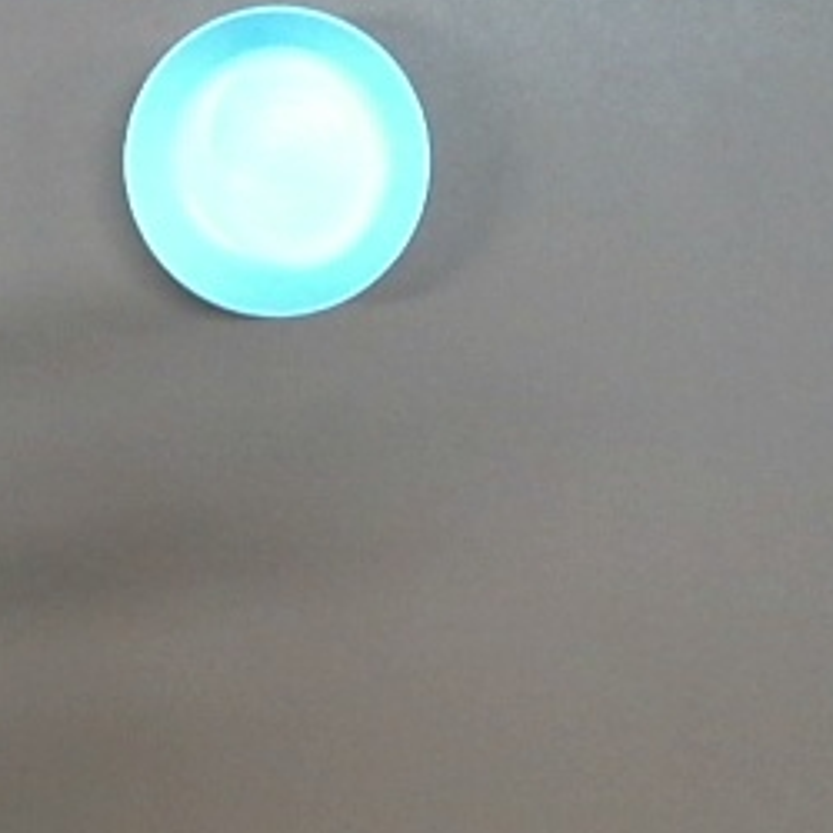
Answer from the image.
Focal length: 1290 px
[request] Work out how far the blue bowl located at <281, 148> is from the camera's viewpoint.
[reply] About 54.2 cm.
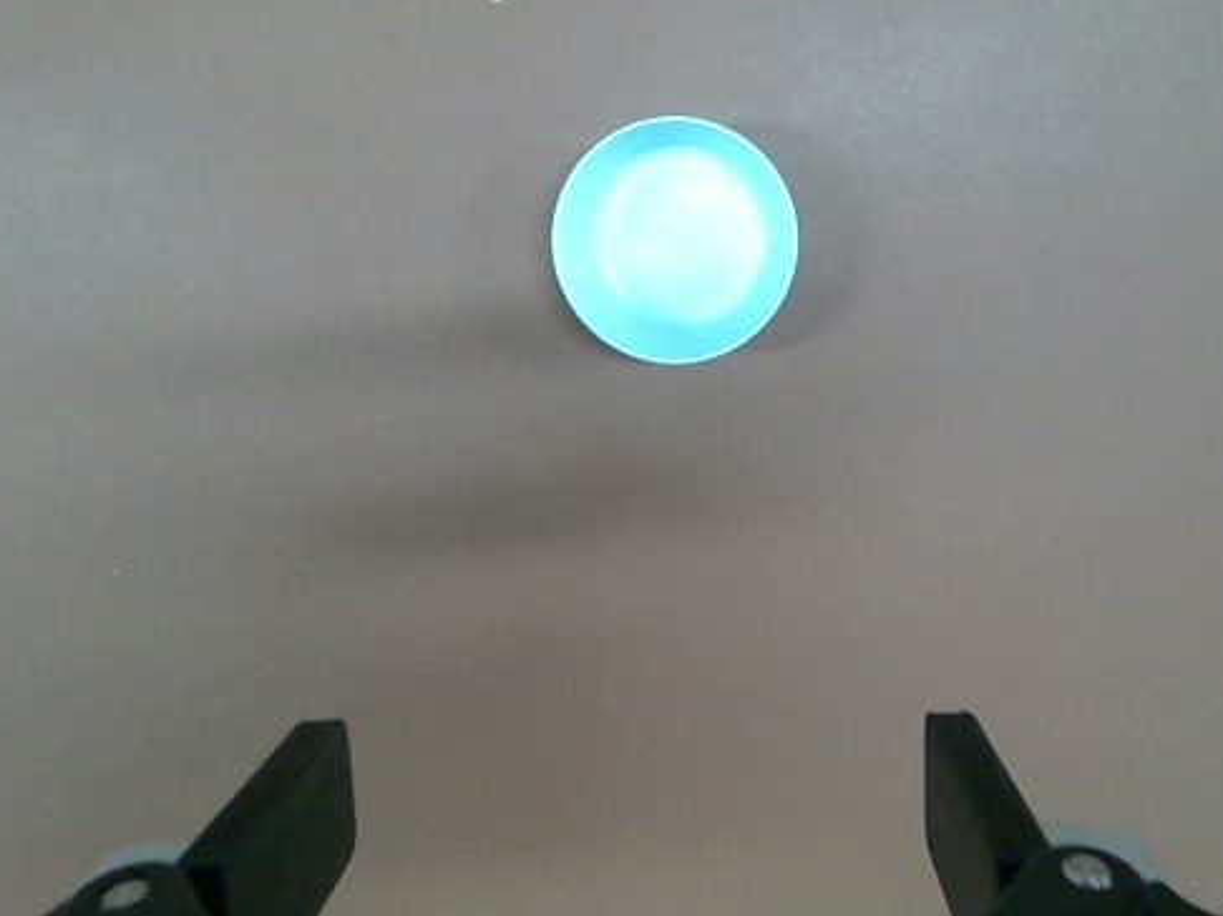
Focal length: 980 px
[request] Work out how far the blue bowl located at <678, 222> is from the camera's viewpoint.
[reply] About 51.1 cm.
